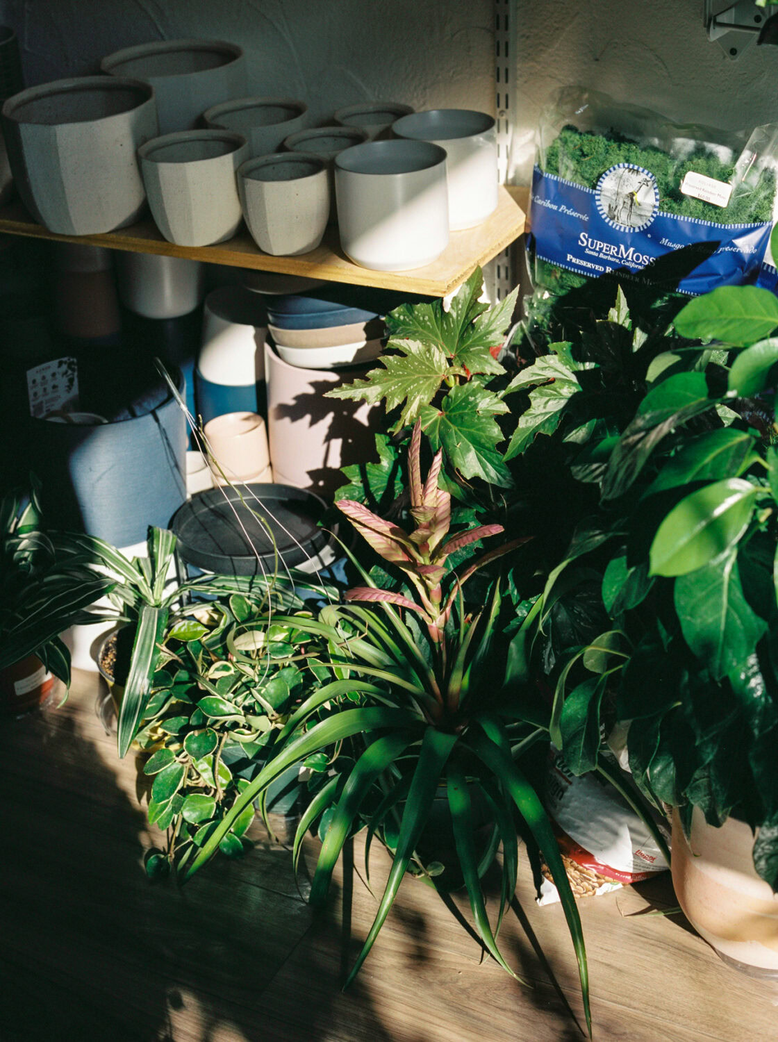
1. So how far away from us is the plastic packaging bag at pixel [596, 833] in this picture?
about 4.9 ft
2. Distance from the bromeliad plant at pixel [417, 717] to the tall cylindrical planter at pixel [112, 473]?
about 1.7 ft
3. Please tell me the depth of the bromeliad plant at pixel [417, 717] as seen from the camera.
about 5.1 ft
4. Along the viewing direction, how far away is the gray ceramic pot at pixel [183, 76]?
about 5.3 ft
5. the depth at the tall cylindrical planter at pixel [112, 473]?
about 5.7 ft
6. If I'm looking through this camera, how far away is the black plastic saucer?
about 5.8 ft
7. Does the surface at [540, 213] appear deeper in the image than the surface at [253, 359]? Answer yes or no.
no
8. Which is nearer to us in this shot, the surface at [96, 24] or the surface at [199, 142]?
the surface at [199, 142]
